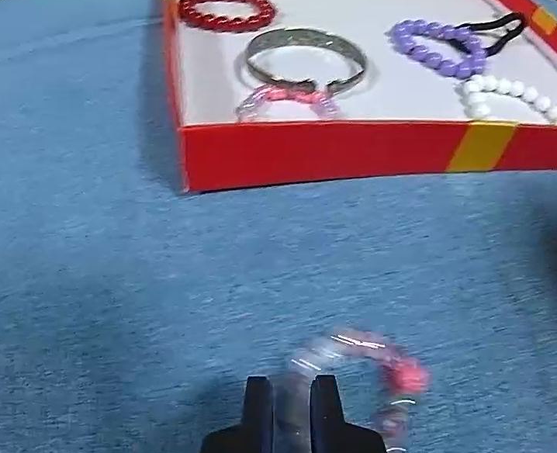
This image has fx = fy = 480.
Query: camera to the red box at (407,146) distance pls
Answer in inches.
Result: 7.2
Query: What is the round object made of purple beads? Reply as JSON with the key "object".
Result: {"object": "bracelet"}
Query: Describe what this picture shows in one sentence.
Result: A black gripper is over a beaded bracelet on a blue fabric surface, near a red-sided box holding several more bracelets.
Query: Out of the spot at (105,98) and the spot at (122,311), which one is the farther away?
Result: spot at (105,98)
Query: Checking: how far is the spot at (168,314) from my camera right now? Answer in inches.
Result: 5.9
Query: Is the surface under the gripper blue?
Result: Yes, it's blue.
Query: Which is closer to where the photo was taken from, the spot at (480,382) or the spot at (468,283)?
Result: spot at (480,382)
